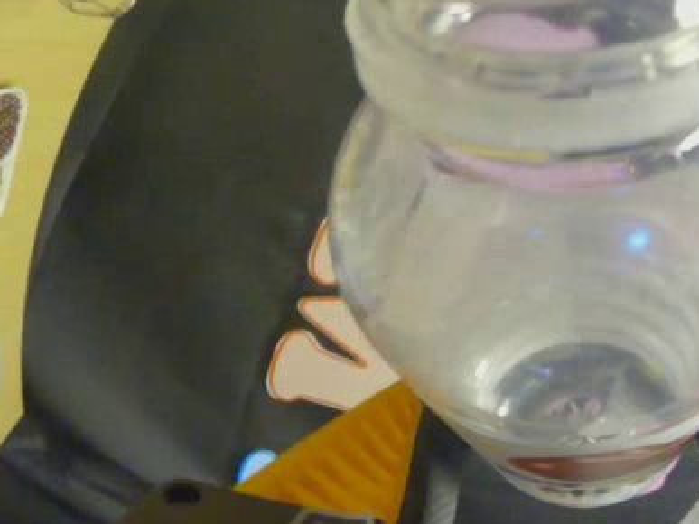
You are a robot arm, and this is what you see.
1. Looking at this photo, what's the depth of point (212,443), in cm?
approx. 85.2 cm
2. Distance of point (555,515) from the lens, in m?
approx. 0.954 m
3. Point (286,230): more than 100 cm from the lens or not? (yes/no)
no
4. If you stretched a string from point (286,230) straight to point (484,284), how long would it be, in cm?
approx. 72.2 cm
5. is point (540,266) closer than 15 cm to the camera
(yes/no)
yes
